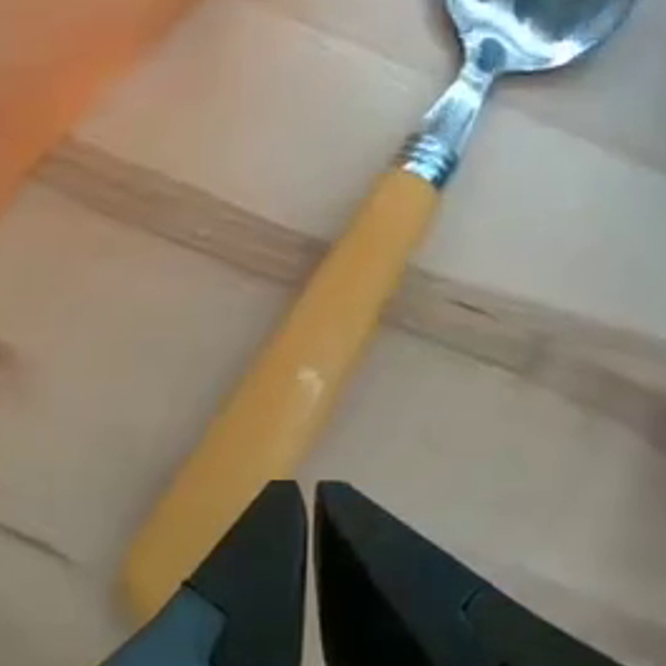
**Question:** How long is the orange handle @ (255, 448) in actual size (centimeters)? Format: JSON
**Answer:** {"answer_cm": 10.2}

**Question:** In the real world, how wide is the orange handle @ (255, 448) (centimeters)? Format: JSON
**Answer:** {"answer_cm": 1.7}

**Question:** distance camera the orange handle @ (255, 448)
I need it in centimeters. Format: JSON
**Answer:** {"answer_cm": 15.1}

